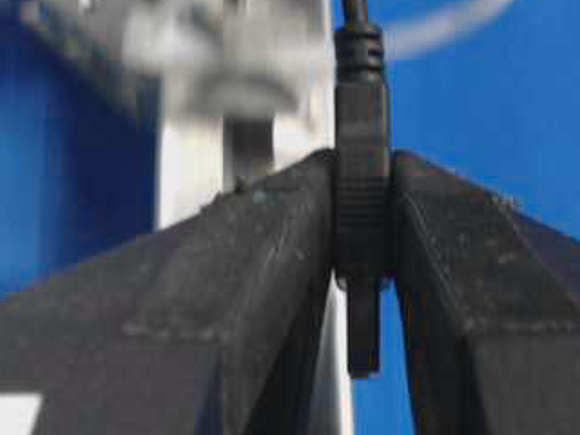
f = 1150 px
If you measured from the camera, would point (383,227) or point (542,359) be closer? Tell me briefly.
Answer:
It looks like point (542,359) is nearer.
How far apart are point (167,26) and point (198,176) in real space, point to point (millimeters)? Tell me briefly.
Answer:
Just about 25 mm.
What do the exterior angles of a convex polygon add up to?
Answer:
Taking one at each vertex, they add up to 360 degrees.
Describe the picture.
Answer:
Two dark gripper fingers pinch a slim black piece with a cable at its top, above a blurry blue background with white objects.
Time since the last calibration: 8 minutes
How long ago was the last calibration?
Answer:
8 minutes ago
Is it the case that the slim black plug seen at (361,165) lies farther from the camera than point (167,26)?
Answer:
no
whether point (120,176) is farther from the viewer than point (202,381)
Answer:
yes
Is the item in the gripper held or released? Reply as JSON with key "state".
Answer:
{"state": "held"}
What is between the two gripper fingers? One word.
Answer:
Connector
